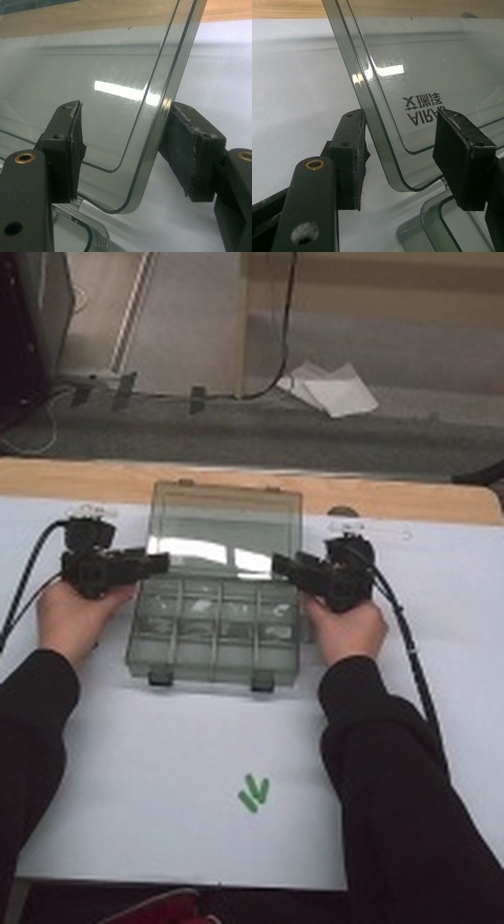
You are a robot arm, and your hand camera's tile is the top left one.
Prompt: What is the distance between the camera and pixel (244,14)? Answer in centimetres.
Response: Somewhere near 19.2 centimetres.

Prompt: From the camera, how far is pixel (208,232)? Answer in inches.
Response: 3.8 inches or so.

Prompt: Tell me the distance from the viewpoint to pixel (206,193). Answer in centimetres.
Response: Roughly 7.3 centimetres.

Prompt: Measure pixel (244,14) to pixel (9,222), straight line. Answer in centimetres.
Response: 21.9 centimetres or so.

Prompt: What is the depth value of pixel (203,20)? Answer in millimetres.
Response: I'd estimate 207 millimetres.

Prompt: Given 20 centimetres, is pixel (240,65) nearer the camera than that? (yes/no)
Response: yes

